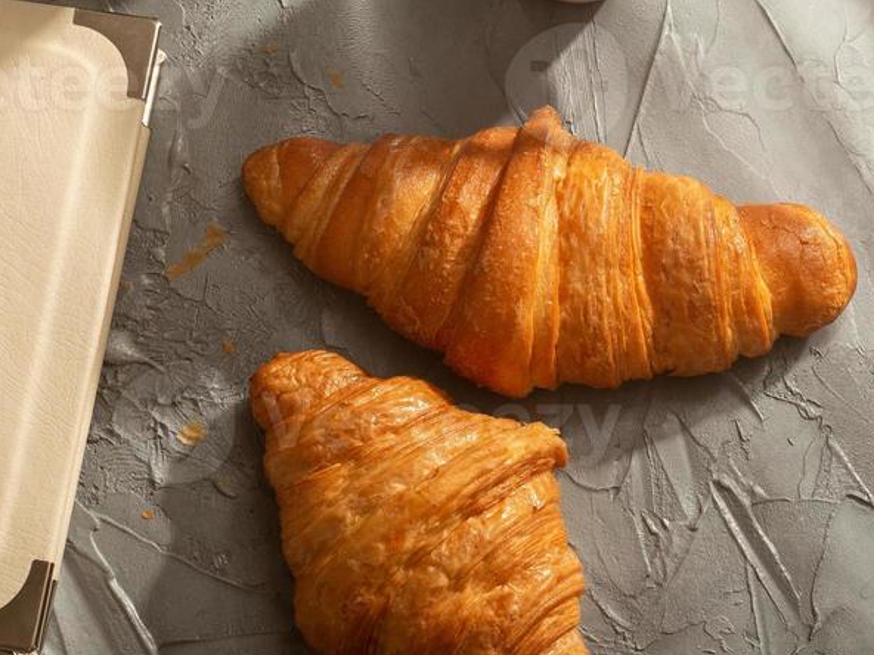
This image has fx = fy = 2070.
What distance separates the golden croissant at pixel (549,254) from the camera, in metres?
0.603 m
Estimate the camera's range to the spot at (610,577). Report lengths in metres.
0.617 m
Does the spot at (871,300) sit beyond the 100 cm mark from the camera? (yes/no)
No
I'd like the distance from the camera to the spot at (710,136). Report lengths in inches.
25.5 in
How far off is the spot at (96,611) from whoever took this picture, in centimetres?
61.6 cm
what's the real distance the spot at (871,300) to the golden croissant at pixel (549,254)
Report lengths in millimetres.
110 mm
